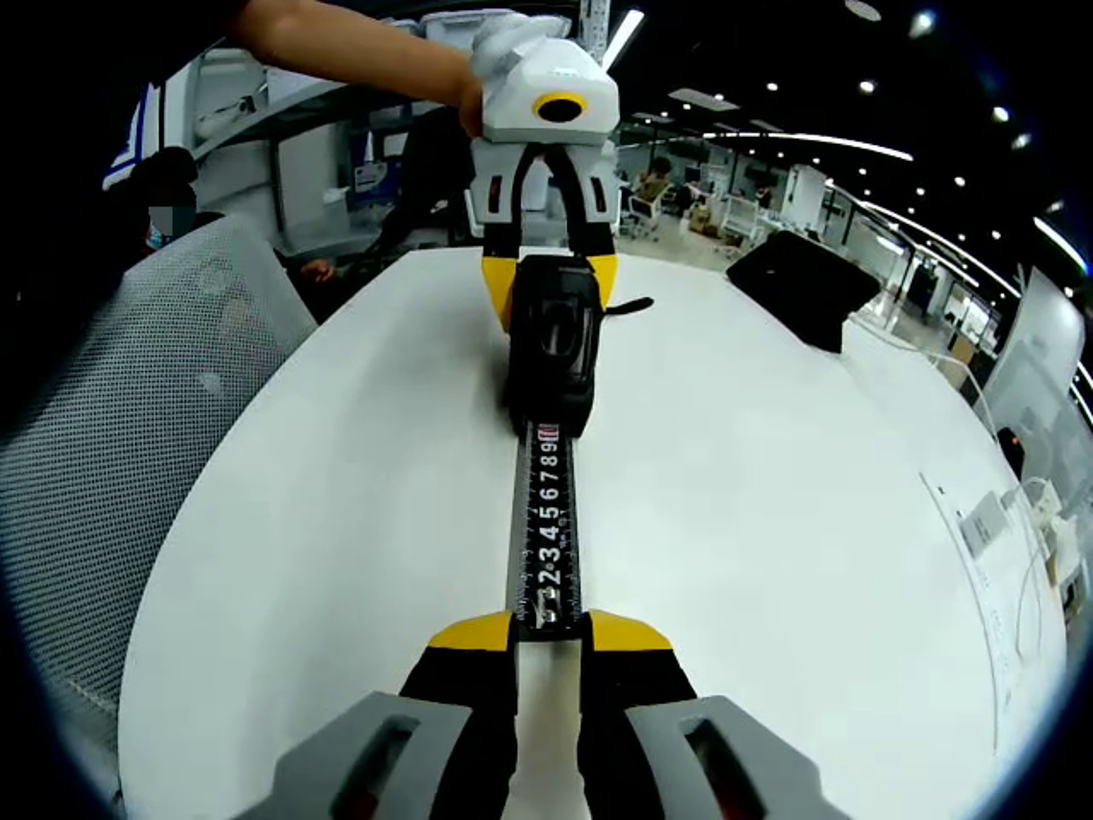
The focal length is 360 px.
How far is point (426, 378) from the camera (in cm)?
23.8
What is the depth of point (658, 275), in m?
0.457
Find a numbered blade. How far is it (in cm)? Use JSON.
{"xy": [549, 581], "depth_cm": 12.9}
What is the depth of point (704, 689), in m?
0.107
